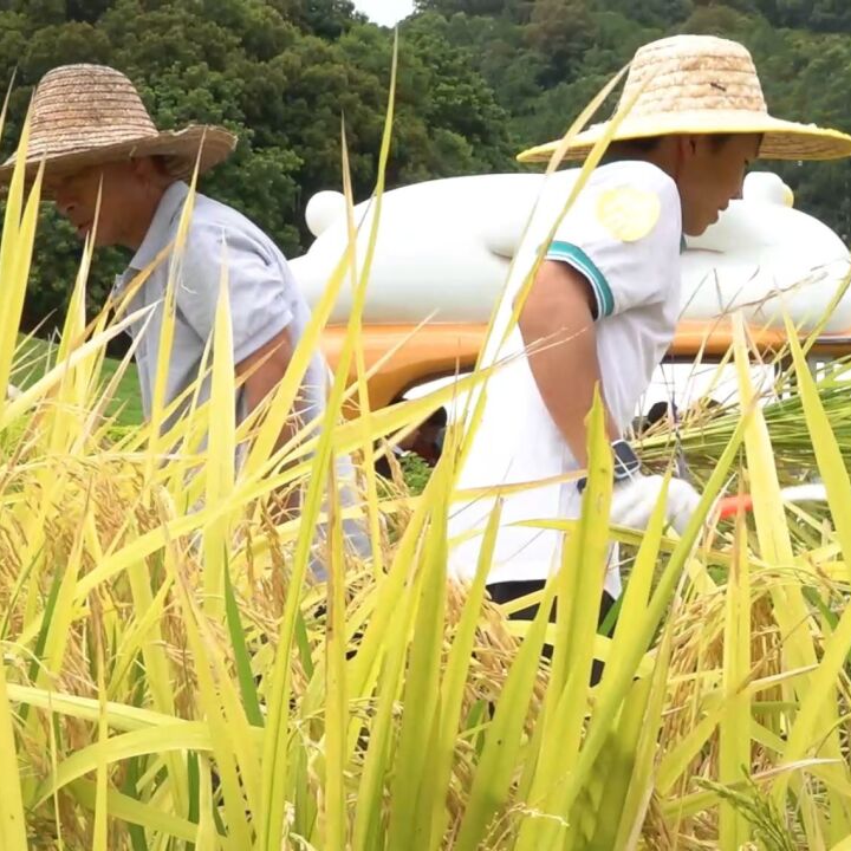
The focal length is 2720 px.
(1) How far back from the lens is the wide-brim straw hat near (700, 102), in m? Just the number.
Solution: 3.56
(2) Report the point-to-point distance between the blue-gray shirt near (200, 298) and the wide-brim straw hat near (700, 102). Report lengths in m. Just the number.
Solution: 0.74
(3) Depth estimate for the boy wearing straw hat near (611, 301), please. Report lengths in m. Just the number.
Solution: 3.31
